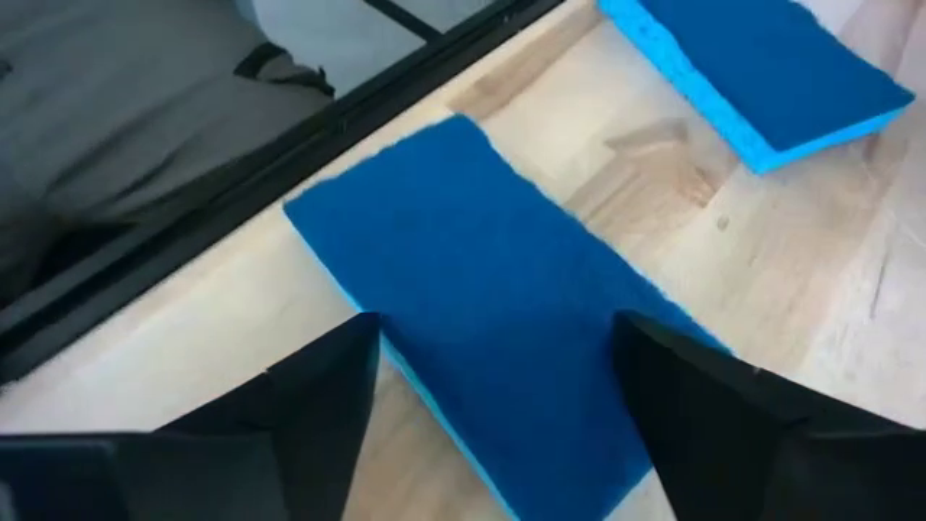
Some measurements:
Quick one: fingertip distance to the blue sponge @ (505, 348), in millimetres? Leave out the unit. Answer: 3
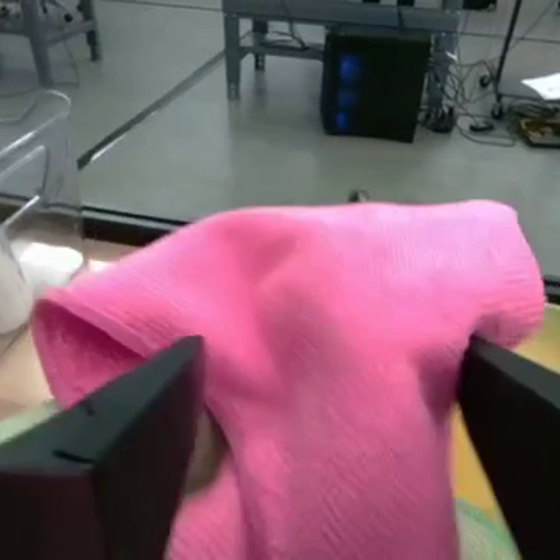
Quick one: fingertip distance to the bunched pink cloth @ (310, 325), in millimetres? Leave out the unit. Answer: 12
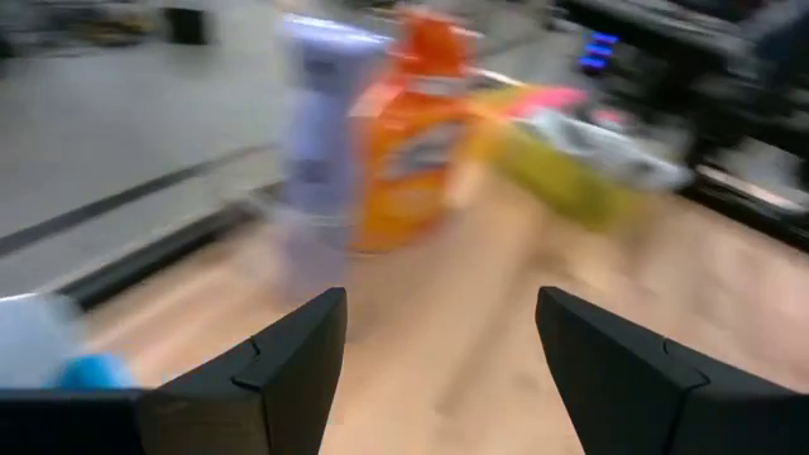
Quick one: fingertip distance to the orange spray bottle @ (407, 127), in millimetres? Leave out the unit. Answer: 215
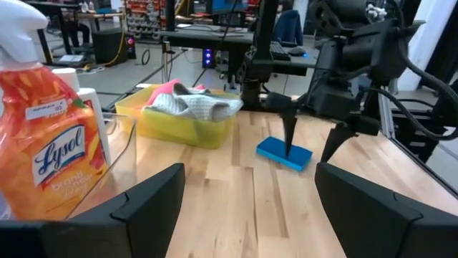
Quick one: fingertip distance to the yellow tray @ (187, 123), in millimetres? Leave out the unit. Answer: 385
